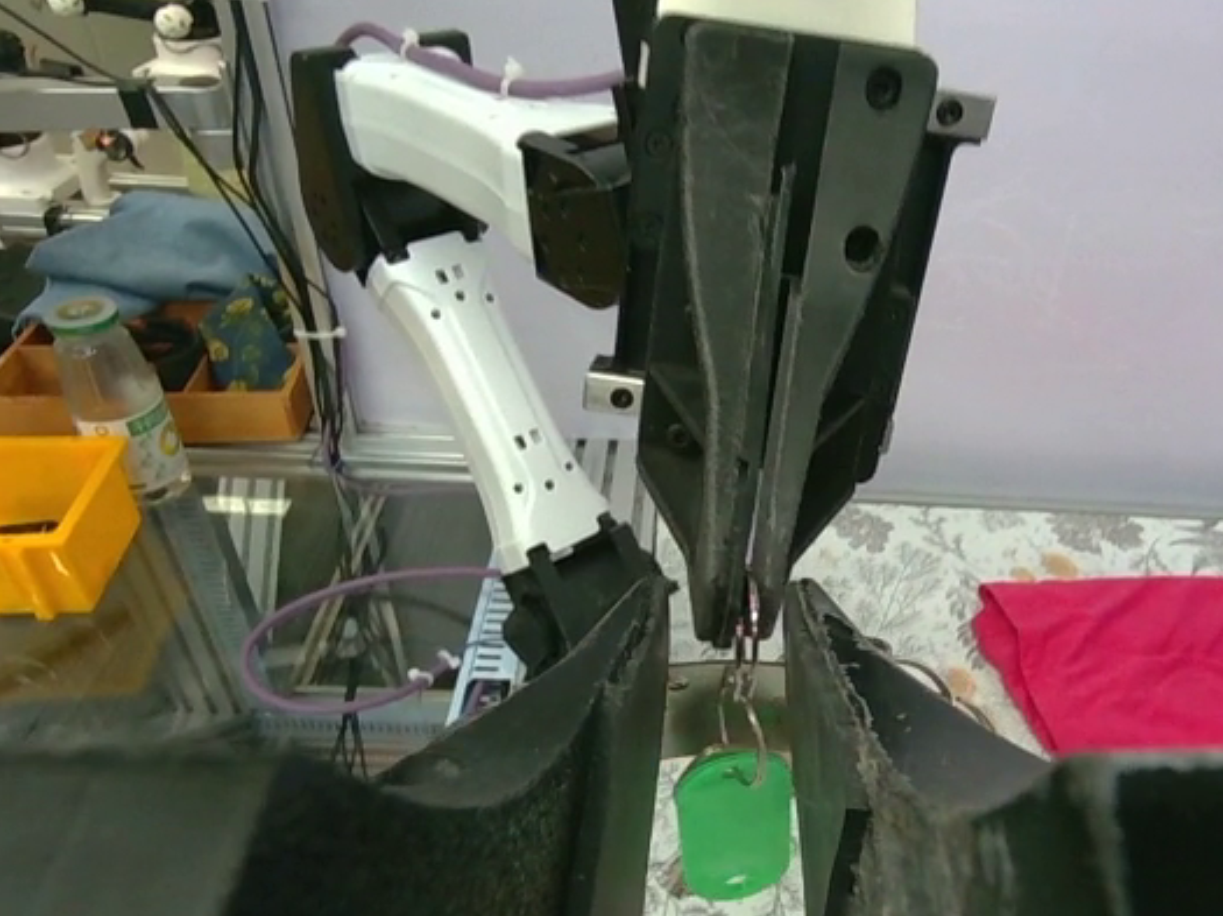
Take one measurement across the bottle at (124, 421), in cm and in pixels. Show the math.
True span ≈ 16.5 cm
Opposite edges: (75, 298), (155, 499)
Apparent span = √((155 - 75)² + (499 - 298)²) = 216 px
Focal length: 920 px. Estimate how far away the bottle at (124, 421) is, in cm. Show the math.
Distance from the camera = focal length × true span / apparent span = 920 × 16.5 / 216 = 70.3 cm
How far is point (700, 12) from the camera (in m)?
0.201
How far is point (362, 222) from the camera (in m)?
0.496
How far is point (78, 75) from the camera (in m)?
0.662
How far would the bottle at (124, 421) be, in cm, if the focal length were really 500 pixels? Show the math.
Distance from the camera = focal length × true span / apparent span = 500 × 16.5 / 216 = 38.2 cm
